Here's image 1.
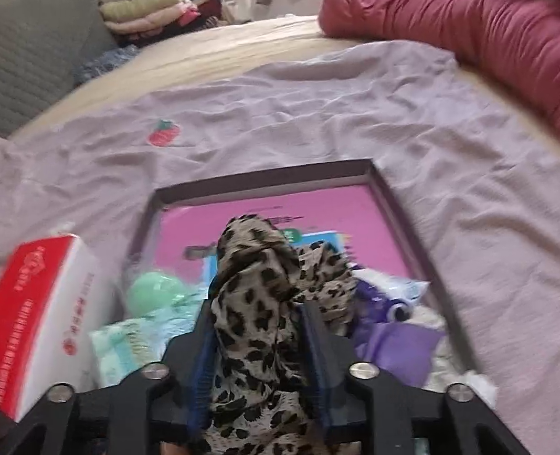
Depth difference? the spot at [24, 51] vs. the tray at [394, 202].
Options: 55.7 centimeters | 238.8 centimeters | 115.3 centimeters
55.7 centimeters
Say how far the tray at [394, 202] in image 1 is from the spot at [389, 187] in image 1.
1.5 centimeters
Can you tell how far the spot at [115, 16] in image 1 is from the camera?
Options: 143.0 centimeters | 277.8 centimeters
143.0 centimeters
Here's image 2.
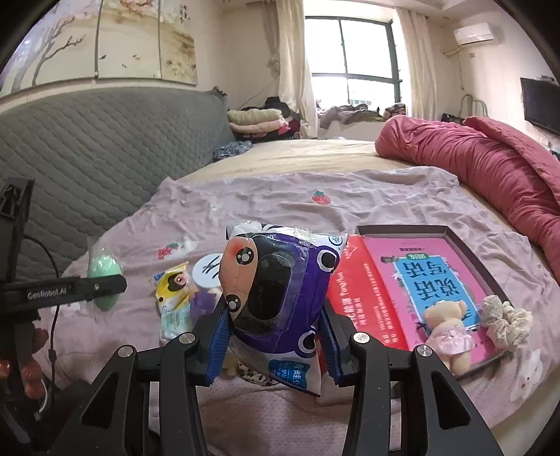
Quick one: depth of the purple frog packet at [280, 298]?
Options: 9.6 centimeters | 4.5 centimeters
9.6 centimeters
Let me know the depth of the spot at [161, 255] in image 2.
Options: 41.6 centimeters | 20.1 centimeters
41.6 centimeters
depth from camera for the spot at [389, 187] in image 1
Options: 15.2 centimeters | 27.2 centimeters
27.2 centimeters
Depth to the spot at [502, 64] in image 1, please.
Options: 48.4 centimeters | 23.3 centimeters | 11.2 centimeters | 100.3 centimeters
48.4 centimeters
